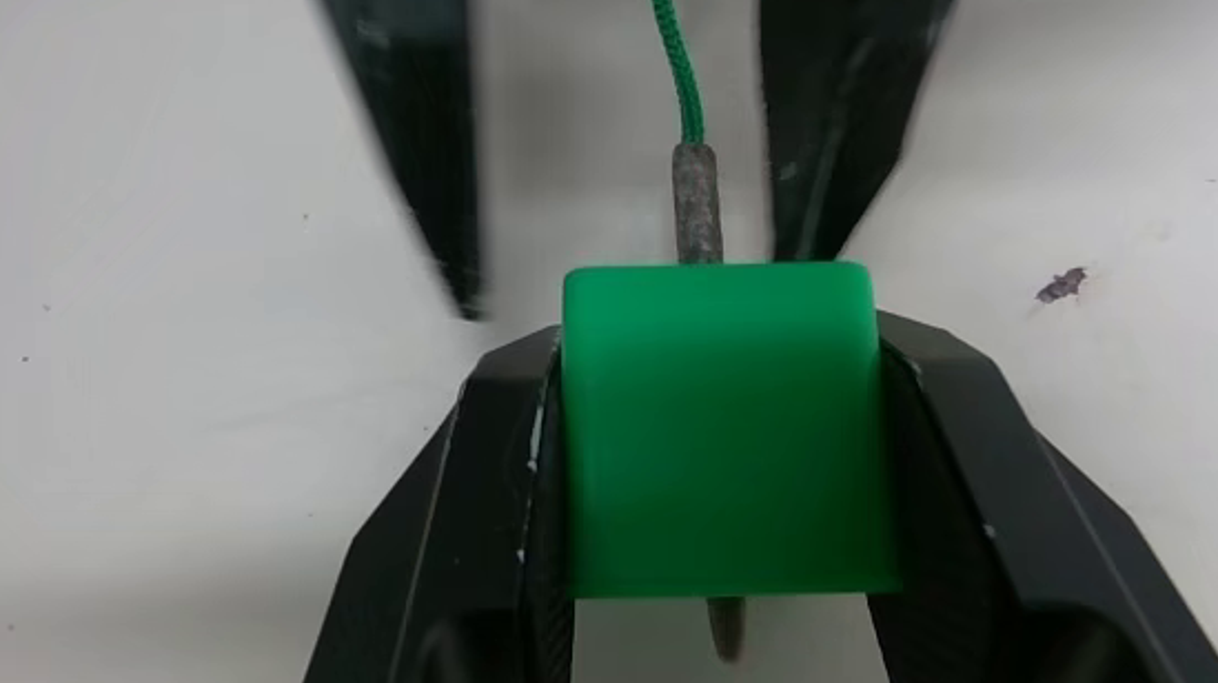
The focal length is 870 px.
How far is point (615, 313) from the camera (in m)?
0.080
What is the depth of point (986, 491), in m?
0.063
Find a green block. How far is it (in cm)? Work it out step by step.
Position in the image: (719, 380)
Opposite edges: (722, 266), (733, 594)
Size in the image = √((733 - 722)² + (594 - 266)²) = 328 px
True size ≈ 2.9 cm
Depth = focal length · true size / size in the image = 870 · 2.9 / 328 = 7.7 cm
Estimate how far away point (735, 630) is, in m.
0.079
